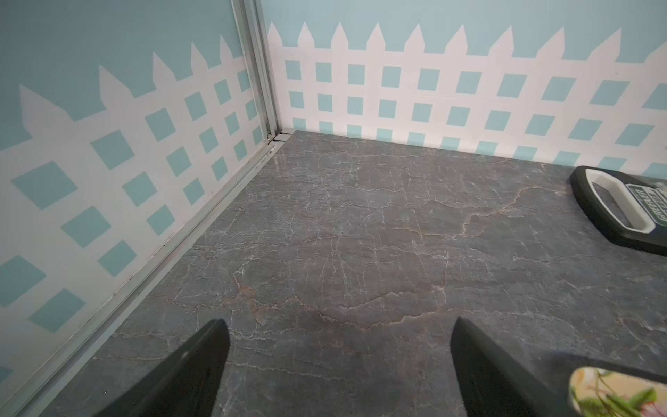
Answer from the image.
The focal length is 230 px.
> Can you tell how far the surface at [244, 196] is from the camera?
31.9cm
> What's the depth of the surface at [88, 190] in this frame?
23.7cm
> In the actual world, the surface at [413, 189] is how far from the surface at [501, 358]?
26.5cm
